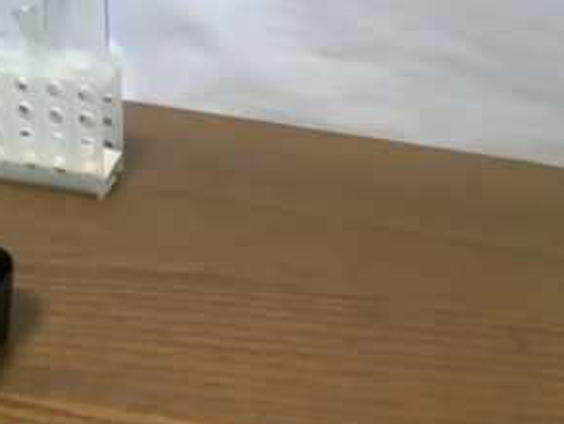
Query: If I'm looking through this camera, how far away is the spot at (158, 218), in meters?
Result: 0.457 m
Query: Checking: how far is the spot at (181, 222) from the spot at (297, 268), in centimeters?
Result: 9.4 cm
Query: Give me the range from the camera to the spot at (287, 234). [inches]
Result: 18.1 in
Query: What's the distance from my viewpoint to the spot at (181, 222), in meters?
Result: 0.458 m
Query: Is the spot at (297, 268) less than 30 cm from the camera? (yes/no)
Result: no
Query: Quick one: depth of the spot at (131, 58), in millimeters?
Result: 615 mm
